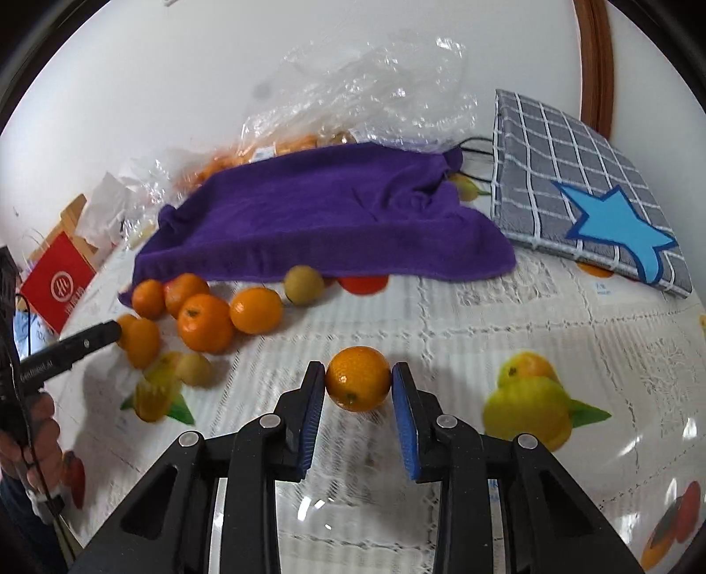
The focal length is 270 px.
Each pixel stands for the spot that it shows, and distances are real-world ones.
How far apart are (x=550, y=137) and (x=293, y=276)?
364 millimetres

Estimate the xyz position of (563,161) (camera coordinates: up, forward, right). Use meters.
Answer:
(0.171, 0.228, 0.251)

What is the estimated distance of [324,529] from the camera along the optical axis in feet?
0.30

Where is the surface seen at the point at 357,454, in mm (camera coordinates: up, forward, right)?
(-74, 117, -1)

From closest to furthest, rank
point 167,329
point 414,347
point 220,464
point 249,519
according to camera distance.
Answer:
point 249,519 → point 220,464 → point 414,347 → point 167,329

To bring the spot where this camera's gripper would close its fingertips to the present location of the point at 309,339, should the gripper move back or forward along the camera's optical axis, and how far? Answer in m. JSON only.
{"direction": "forward", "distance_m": 0.040}

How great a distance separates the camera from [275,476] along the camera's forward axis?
6.2 cm

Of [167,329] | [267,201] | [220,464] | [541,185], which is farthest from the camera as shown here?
[267,201]

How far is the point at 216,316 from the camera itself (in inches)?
6.26

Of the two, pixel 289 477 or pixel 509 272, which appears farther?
pixel 509 272

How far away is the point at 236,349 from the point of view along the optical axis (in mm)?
173

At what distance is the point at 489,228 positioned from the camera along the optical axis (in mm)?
171

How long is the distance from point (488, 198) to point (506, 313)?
6.25 inches

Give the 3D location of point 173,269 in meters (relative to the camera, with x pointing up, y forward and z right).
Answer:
(0.031, 0.220, -0.181)

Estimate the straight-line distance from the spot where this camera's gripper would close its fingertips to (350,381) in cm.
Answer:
2.2

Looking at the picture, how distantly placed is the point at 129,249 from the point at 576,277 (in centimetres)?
59.4

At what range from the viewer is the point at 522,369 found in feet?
0.43

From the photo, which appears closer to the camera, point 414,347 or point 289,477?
point 289,477

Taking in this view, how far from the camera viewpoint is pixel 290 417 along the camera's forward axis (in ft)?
0.25

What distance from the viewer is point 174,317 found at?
0.19m

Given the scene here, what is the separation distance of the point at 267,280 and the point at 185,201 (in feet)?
0.74

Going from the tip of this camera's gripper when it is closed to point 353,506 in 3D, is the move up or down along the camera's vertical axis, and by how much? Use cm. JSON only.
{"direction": "down", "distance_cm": 5.9}

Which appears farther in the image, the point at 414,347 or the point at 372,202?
the point at 372,202

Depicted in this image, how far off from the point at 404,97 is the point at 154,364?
0.42m

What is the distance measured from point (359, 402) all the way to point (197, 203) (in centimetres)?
36.0

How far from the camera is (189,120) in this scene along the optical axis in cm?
43.0

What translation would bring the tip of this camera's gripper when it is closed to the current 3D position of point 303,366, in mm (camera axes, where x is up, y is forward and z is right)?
(-3, 27, -34)
